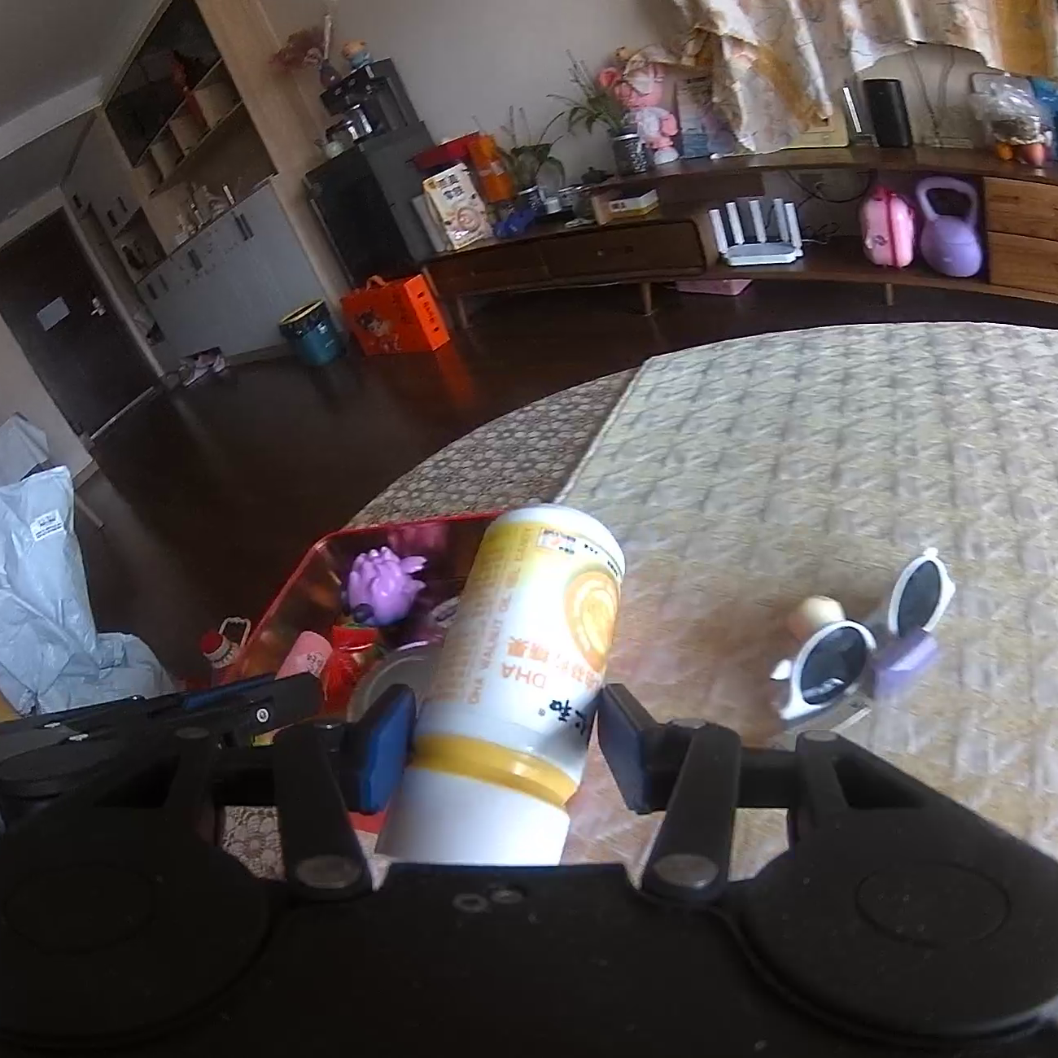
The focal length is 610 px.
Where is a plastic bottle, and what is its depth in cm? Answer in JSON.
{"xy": [501, 736], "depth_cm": 11.8}
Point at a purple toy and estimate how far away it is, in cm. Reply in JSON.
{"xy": [383, 589], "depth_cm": 37.9}
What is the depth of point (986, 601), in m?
0.251
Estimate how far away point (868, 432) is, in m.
0.382
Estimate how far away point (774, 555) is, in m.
0.337
